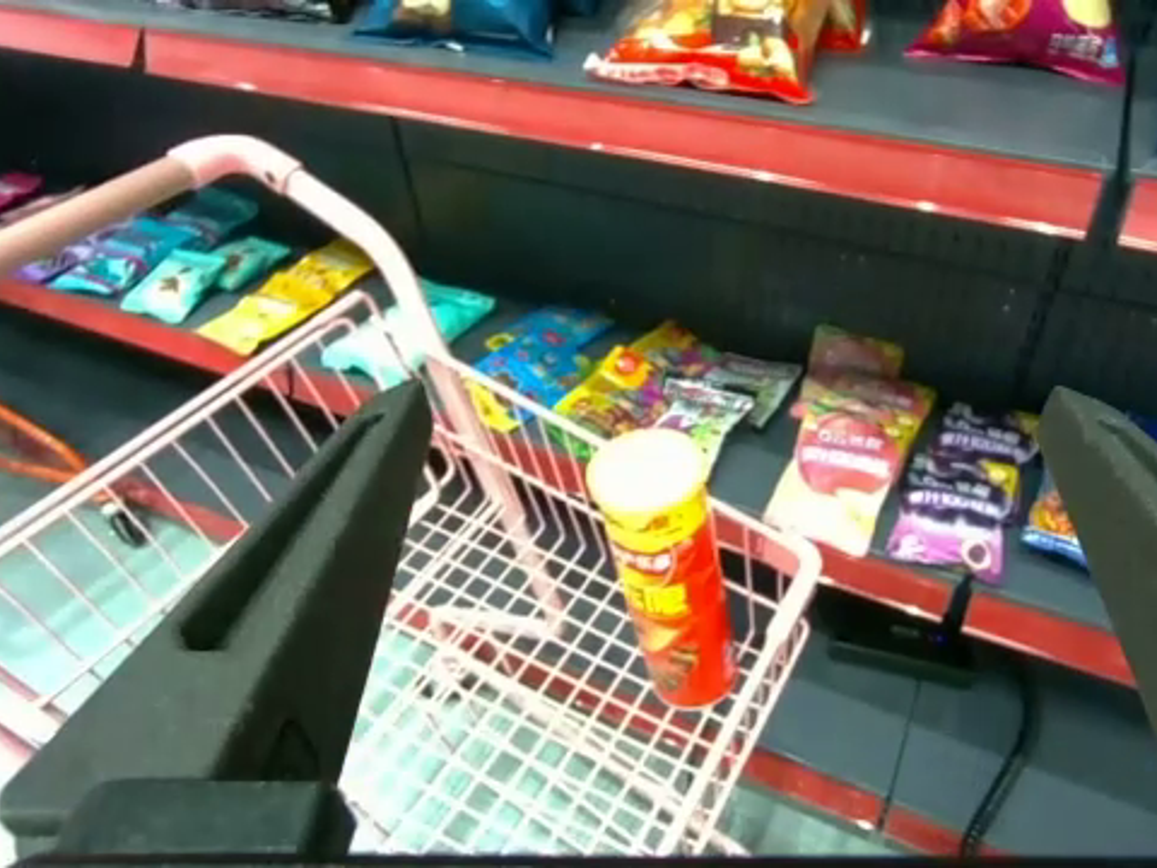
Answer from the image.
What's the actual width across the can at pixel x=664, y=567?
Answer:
To fit around the can at pixel x=664, y=567, the fingers should spread 6.4cm.
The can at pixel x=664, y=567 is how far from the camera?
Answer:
From the viewpoint of this photo, the can at pixel x=664, y=567 is 46.4cm away.
